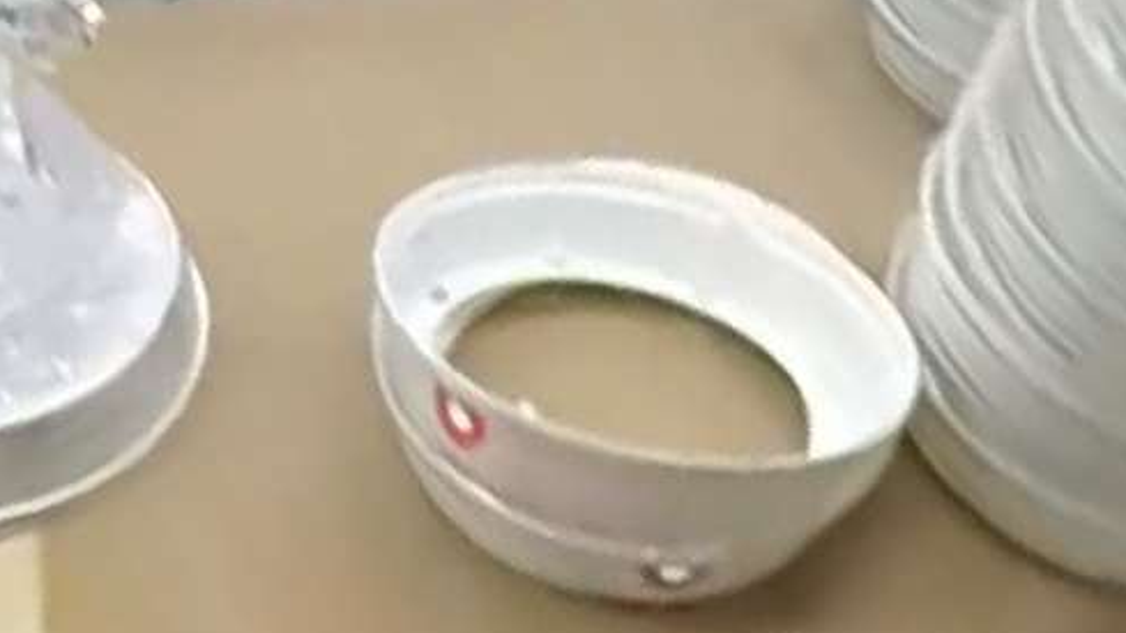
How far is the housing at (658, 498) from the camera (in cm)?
56.3
